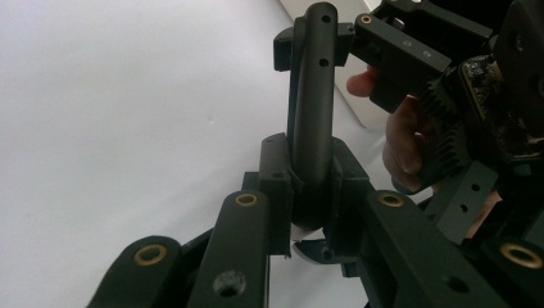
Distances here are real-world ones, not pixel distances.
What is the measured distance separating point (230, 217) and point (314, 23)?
74 millimetres

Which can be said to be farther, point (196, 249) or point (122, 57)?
point (122, 57)

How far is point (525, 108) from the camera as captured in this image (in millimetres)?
114

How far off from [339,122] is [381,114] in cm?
4.9

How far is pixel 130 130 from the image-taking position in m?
0.233

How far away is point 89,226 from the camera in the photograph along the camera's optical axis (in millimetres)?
204

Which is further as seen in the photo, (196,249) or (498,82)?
(498,82)

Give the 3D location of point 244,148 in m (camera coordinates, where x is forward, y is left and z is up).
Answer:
(0.276, 0.027, 0.006)

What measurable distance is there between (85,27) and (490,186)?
0.305 meters

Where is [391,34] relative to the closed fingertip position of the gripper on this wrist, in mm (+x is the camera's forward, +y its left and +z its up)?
(28, -51, 63)

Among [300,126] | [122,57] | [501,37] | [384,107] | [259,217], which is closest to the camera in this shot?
[259,217]

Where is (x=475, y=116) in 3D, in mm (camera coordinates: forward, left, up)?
(123, -91, 17)

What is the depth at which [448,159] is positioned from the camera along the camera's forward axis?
0.126 meters

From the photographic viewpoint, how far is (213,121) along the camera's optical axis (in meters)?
0.268

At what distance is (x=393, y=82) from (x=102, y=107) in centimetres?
22.0

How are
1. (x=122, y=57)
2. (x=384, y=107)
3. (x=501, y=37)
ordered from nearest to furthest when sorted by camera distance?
1. (x=501, y=37)
2. (x=384, y=107)
3. (x=122, y=57)

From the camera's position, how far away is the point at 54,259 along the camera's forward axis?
0.626ft

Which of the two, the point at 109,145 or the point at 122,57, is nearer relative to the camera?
the point at 109,145

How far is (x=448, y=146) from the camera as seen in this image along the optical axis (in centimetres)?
12.7

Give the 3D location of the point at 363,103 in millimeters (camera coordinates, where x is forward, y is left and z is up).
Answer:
(330, -109, 60)

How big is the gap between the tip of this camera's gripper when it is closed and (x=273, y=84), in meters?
0.215

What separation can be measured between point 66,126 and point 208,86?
0.123 m

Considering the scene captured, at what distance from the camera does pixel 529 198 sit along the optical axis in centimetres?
11.8

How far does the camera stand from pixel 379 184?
13.53 inches

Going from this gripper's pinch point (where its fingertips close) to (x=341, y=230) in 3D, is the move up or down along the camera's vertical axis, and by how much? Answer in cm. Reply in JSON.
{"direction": "down", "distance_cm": 2.1}

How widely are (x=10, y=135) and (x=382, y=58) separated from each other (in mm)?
252

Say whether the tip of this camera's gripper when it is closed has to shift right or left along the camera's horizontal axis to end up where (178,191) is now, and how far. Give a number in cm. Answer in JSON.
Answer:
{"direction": "left", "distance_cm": 9.0}
